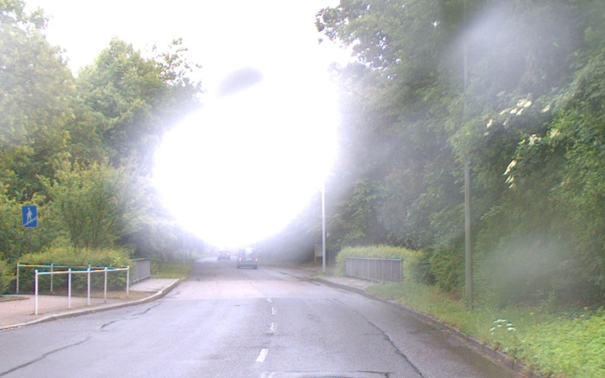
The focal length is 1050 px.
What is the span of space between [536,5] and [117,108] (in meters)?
49.5

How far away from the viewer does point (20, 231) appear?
3926cm

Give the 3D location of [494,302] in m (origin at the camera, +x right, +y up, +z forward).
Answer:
(4.16, -2.35, 22.44)

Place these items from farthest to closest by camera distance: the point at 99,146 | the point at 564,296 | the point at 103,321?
the point at 99,146 > the point at 103,321 > the point at 564,296

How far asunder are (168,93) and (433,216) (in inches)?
1395

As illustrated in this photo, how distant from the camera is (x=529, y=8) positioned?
61.7 feet

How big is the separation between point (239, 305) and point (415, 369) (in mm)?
17211

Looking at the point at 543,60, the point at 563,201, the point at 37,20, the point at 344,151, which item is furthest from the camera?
the point at 344,151

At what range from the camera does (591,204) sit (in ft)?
54.4

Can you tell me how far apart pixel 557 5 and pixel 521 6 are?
2.20 feet

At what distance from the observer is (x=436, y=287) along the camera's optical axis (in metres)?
33.7

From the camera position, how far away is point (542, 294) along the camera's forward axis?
20.0 meters

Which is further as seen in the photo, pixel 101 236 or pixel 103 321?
pixel 101 236

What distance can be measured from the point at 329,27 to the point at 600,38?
14476mm

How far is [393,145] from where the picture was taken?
35.7 meters

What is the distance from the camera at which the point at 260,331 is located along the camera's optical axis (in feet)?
66.6

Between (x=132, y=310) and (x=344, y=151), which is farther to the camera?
(x=344, y=151)

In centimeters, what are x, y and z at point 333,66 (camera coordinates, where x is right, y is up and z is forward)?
(112, 418, 3783)

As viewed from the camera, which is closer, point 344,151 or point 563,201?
point 563,201

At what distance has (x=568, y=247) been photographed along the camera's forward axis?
19.8 meters

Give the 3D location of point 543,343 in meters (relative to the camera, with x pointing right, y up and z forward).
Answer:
(3.31, -2.04, 14.18)

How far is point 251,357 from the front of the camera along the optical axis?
1553 centimetres

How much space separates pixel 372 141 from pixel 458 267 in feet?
26.5
